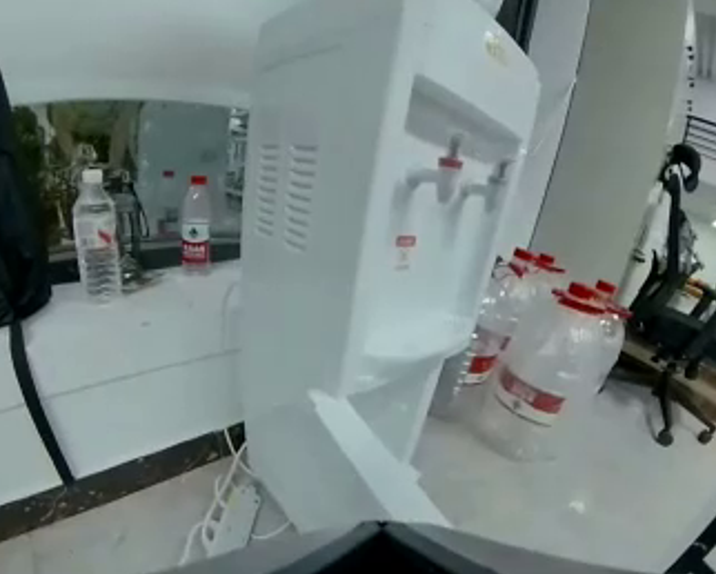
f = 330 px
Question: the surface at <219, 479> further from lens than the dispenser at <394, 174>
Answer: yep

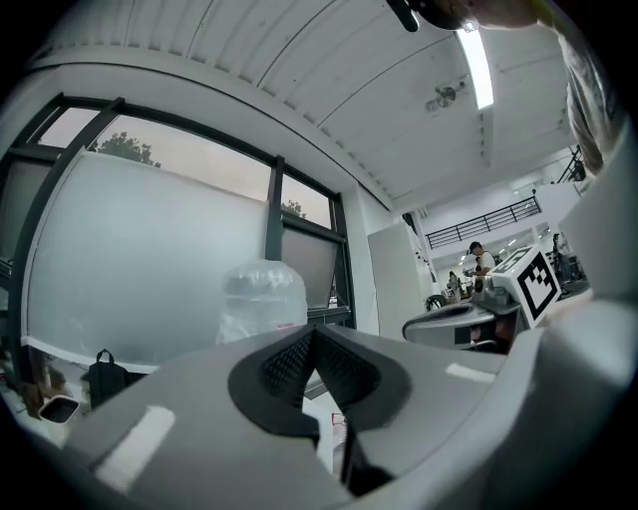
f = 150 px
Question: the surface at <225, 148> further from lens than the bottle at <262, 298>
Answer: yep

